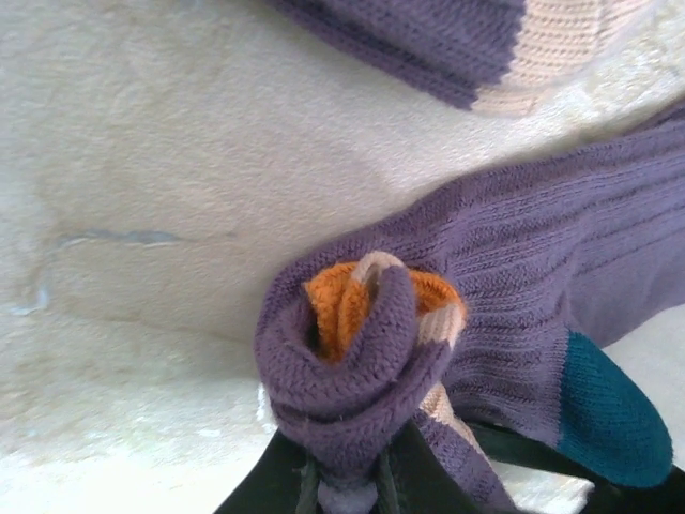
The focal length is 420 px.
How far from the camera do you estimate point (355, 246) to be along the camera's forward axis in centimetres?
9.0

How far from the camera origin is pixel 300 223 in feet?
0.284

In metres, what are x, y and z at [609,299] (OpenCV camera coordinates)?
(0.084, 0.014, 0.129)

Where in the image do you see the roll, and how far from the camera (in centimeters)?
(359,342), 7.4 centimeters

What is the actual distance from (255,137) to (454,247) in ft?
0.165

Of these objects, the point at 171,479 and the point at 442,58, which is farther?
the point at 171,479

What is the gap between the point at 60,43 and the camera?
0.059 m

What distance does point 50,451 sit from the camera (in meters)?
0.085

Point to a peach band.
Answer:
(557,42)

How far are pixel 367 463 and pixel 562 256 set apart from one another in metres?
0.073

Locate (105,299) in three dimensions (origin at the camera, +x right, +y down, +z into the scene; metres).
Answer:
(-0.043, 0.008, 0.077)

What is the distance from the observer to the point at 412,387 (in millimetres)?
71

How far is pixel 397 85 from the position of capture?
82 millimetres

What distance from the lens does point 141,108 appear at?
66 mm

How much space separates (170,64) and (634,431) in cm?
12.8

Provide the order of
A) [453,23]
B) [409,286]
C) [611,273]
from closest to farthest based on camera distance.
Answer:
[453,23] < [409,286] < [611,273]

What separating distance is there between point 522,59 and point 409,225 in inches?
1.56

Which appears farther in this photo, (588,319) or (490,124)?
(588,319)

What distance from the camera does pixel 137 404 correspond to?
8.9cm
